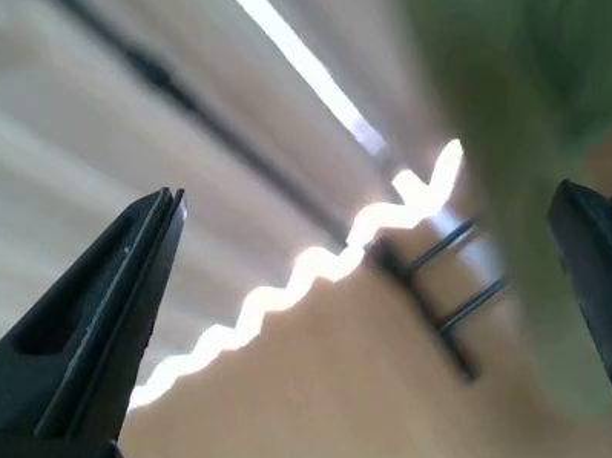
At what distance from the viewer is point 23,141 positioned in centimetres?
78.9

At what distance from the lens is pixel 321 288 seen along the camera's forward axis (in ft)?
4.269

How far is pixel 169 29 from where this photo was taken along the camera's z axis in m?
0.766

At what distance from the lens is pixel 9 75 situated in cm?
71.6

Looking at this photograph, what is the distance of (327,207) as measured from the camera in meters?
1.176

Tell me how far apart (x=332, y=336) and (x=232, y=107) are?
61.6cm

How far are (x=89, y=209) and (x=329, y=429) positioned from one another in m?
0.700

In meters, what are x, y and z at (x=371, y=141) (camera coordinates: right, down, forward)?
(0.139, -0.185, 1.047)

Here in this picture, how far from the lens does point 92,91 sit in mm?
783

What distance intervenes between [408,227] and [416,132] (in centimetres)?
25.2

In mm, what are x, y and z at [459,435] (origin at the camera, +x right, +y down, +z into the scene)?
(303, 409, 975)

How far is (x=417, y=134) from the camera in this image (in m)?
1.087

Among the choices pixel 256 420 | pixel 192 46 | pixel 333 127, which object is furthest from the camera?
pixel 256 420

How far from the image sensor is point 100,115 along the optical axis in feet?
2.670

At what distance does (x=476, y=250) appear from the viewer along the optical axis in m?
1.106

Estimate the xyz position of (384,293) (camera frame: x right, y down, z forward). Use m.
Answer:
(0.187, 0.153, 1.193)

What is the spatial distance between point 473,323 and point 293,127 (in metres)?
0.554

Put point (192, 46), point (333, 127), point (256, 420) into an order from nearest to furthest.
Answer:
point (192, 46) < point (333, 127) < point (256, 420)

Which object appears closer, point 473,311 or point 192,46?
point 192,46

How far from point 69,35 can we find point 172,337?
0.829m

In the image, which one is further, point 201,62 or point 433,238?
point 433,238

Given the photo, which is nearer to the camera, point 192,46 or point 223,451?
point 192,46

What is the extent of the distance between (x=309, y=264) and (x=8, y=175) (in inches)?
28.97
